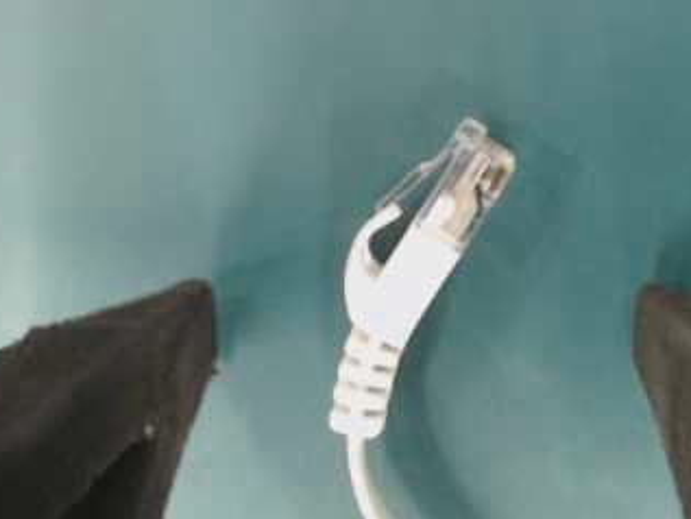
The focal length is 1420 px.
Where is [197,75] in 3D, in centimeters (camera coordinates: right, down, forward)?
(-1.8, -2.2, 17.3)

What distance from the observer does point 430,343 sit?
171 millimetres

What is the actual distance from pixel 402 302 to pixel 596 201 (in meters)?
0.027

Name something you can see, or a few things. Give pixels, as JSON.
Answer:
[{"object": "cable", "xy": [413, 284]}]

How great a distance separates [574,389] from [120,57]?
0.068 m

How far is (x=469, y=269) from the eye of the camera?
0.169 m

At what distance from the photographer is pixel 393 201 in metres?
0.167

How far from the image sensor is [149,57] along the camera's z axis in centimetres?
17.3

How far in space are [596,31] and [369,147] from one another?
3.0 centimetres

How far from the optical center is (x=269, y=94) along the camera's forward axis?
171 millimetres

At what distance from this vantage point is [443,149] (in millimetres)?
166

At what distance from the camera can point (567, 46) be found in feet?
0.540

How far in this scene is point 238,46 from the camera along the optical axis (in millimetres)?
171

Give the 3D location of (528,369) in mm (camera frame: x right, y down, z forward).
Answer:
(22, 13, 170)

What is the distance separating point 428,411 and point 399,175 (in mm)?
29
